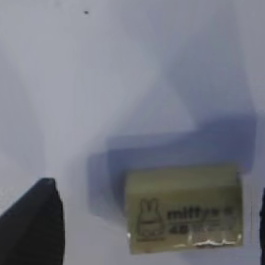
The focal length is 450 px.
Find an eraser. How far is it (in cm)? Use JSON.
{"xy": [184, 221], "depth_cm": 12.3}
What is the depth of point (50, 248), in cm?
10.5
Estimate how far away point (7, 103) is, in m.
0.125
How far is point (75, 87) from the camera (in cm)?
12.3
